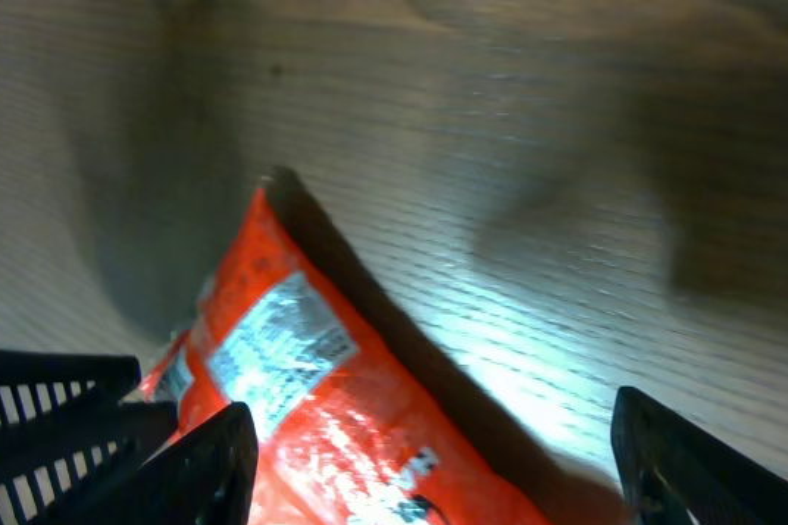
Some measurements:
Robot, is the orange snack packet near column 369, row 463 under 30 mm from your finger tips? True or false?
false
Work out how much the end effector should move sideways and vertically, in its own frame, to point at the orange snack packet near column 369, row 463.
left by 15 mm / down by 37 mm
